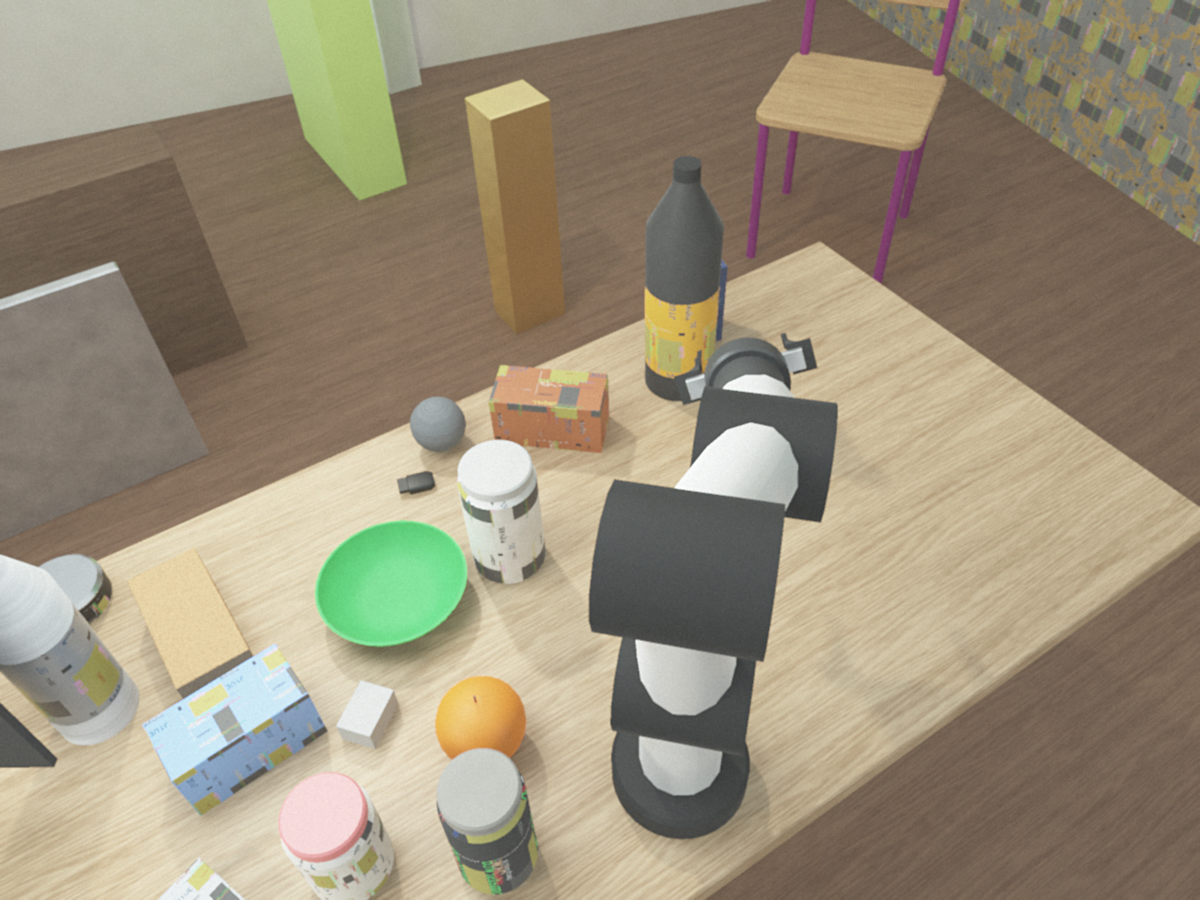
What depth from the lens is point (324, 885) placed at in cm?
75.3

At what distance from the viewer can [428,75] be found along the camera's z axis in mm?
3728

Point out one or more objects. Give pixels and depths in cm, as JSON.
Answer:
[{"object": "box", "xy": [235, 729], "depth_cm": 82.7}]

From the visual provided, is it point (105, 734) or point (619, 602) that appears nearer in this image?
point (619, 602)

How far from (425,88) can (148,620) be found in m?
3.160

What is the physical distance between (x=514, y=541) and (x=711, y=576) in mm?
465

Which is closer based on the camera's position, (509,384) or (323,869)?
(323,869)

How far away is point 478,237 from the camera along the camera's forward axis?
2.954 metres

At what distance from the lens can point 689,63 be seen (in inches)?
146.95

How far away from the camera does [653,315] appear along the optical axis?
1.119 meters

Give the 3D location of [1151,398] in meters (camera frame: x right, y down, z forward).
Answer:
(1.398, -0.131, 2.382)

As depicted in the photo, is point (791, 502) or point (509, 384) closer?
point (791, 502)

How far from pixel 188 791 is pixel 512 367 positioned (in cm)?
57.2

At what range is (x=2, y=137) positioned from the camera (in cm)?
339.2

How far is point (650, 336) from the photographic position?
3.767 ft

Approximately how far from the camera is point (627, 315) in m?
2.669

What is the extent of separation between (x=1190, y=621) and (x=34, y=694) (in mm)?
2048

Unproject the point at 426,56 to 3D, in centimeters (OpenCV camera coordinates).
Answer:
(-69.2, -156.9, 374.7)
